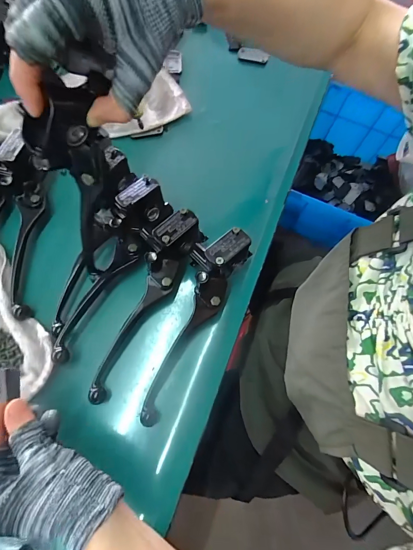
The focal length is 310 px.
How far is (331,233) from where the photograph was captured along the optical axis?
2.369 feet

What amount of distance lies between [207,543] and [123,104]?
3.595 feet

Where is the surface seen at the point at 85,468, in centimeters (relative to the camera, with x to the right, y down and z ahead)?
(-9.7, 15.6, 24.7)

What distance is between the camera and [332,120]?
2.861 ft

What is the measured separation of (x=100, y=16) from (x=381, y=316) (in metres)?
0.275

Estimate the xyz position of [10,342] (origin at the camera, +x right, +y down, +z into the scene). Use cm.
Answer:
(-22.3, 7.7, 35.1)

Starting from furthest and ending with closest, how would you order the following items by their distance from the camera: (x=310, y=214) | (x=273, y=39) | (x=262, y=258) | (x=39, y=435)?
(x=310, y=214), (x=262, y=258), (x=273, y=39), (x=39, y=435)

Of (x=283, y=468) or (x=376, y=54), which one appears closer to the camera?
(x=376, y=54)

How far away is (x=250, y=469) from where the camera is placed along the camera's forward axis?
1.494ft

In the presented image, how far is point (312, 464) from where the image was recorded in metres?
0.395

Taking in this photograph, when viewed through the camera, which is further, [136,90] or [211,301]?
[211,301]

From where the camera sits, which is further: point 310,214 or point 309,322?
point 310,214

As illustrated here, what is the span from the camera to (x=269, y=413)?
1.400 feet

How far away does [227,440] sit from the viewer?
505 mm

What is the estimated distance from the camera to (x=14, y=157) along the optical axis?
35.8 centimetres

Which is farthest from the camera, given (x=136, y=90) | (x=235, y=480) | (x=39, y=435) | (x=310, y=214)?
(x=310, y=214)

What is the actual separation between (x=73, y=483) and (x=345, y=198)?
903mm

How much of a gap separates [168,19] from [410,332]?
264 millimetres

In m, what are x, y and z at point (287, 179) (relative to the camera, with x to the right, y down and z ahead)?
(0.120, -0.142, 0.455)

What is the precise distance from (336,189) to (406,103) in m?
0.662

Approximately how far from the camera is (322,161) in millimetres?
917

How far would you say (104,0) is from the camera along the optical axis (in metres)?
0.173

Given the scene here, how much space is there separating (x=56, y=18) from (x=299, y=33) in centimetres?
21.1
